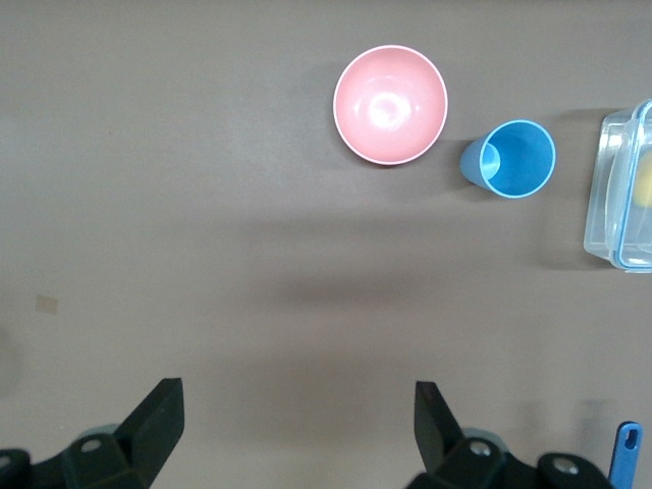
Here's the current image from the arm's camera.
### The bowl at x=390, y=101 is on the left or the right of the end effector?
Right

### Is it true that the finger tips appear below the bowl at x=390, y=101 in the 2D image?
Yes

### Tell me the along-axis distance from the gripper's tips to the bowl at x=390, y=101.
35.7 cm

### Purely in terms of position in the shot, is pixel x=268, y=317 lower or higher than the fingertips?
Higher

